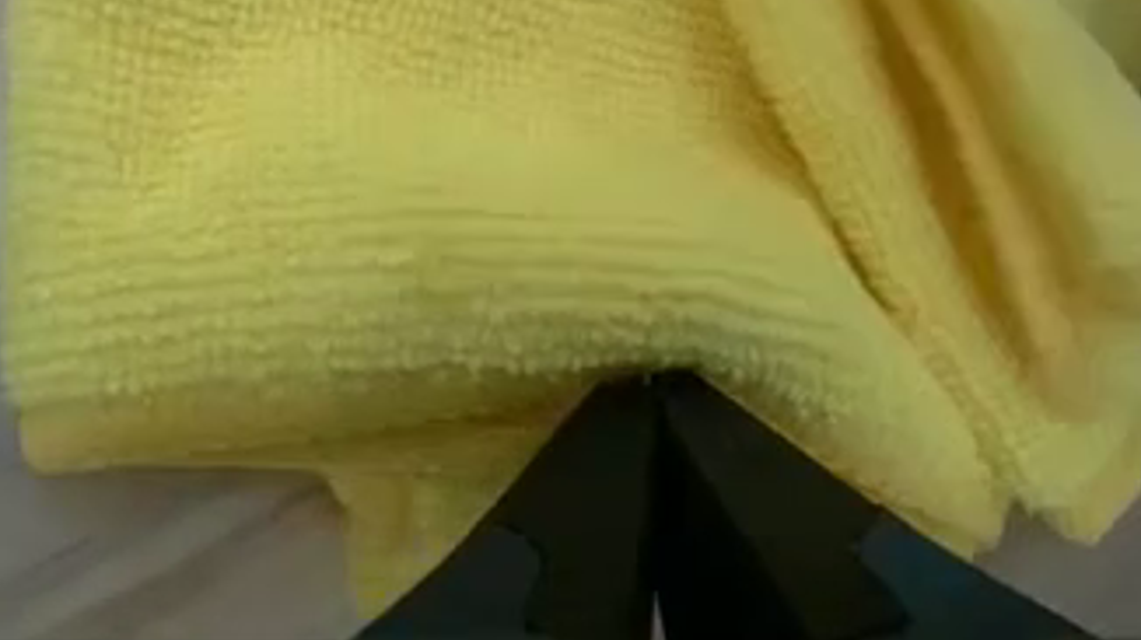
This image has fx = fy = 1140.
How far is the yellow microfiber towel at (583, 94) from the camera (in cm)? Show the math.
Actual size: about 10.5 cm
Endpoints: (12, 94), (1135, 94)
Size in pixels = 1135 - 12 = 1123 px
Distance = focal length * actual size / size in pixels = 1140 * 10.5 / 1123 = 10.7 cm
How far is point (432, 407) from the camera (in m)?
0.096
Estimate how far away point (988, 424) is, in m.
0.113
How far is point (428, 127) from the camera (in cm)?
9.8
